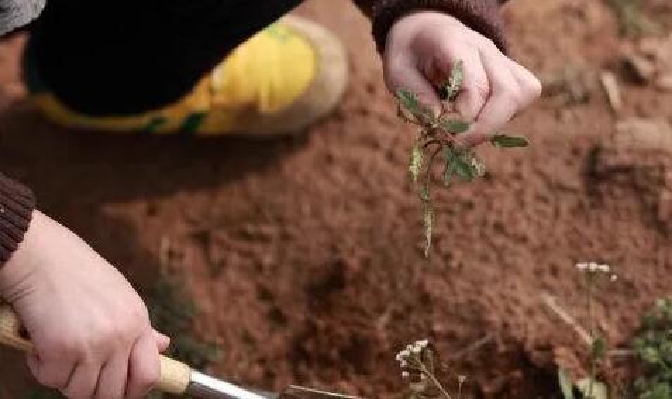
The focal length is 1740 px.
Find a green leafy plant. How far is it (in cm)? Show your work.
Position in the image: (443, 145)
Endpoints: (427, 255), (455, 62)
Span in the image = sqrt((455 - 427)**2 + (255 - 62)**2) = 195 px
Actual span ~ 12.0 cm
Distance = focal length * actual span / span in the image = 1740 * 12.0 / 195 = 107.1 cm
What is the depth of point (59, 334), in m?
1.07
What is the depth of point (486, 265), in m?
1.34
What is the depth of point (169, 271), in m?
1.40
